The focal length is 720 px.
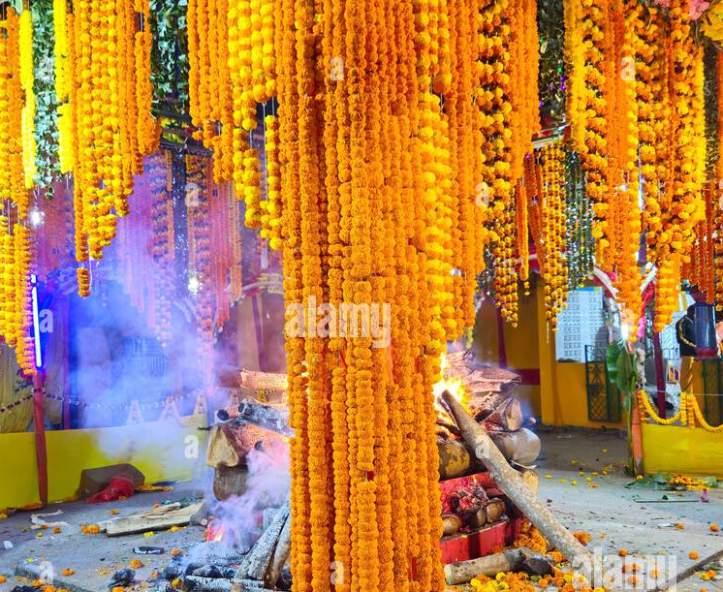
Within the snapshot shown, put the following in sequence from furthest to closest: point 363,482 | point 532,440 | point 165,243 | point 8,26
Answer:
point 165,243, point 532,440, point 8,26, point 363,482

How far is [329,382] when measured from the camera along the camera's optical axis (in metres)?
3.65

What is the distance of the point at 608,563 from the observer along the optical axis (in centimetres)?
691

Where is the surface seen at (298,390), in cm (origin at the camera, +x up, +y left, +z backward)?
(-50, 33, -369)

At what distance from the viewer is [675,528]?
8524 millimetres

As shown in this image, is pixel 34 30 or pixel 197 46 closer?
pixel 197 46

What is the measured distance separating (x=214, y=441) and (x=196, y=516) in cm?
168

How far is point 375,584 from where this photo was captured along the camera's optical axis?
335 cm

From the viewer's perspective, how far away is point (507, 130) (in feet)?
15.2

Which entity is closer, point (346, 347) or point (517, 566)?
point (346, 347)

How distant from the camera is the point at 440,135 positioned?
12.7 ft

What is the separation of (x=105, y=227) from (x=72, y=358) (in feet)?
36.1

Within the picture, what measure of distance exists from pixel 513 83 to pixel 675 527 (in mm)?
6317

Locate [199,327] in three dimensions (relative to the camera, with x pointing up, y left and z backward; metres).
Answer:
(-0.67, 3.29, -14.50)

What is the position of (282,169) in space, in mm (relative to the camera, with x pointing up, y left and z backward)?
(640, 408, -3765)

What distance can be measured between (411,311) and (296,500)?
1146 millimetres

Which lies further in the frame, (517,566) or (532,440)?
(532,440)

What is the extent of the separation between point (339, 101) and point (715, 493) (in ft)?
31.8

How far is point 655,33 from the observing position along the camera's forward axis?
6225mm

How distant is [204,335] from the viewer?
1438 cm

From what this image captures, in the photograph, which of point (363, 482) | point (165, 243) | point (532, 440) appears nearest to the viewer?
point (363, 482)

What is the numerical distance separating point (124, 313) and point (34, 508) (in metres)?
6.11

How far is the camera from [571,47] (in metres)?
5.41
